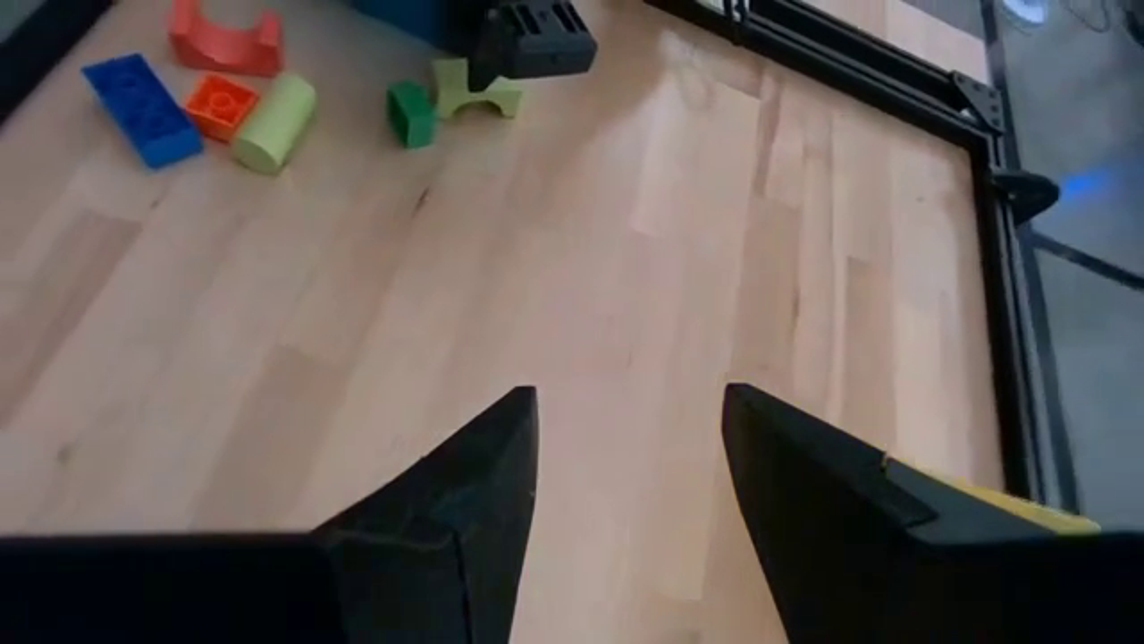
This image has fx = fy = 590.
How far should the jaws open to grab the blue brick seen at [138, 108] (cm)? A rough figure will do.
Close to 3cm.
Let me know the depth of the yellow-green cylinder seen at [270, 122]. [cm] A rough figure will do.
Maybe 35cm.
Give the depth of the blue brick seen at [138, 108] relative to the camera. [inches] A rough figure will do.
Roughly 13in.
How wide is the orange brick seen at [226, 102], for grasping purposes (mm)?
I'd put it at 36mm.
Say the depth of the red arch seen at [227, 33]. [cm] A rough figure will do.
Close to 37cm.
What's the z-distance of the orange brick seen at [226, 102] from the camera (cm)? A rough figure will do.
That's 35cm.
